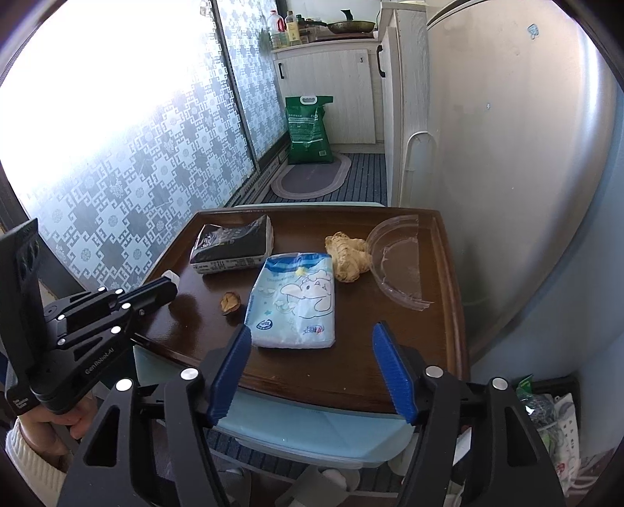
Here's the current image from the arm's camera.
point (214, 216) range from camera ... 260 mm
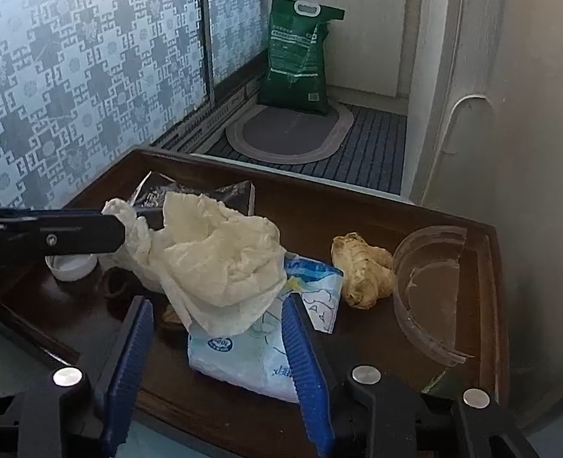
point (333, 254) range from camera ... 212 mm
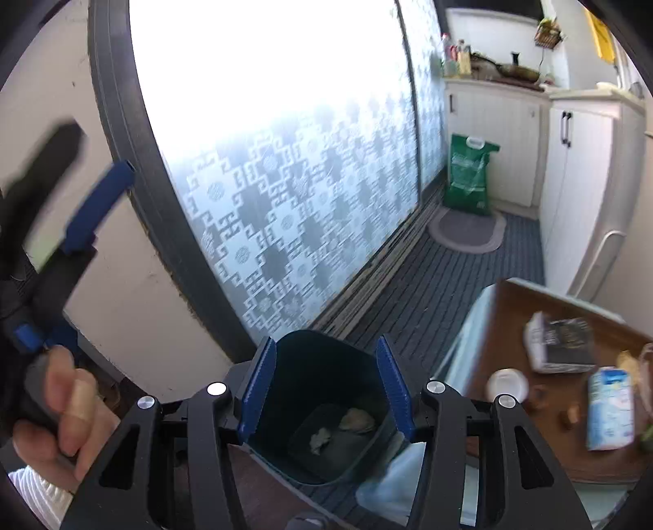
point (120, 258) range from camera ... 206 mm
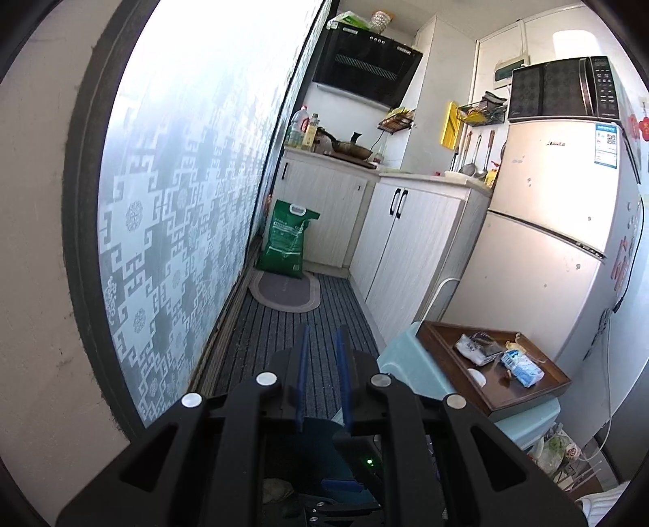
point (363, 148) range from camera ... 1569 mm
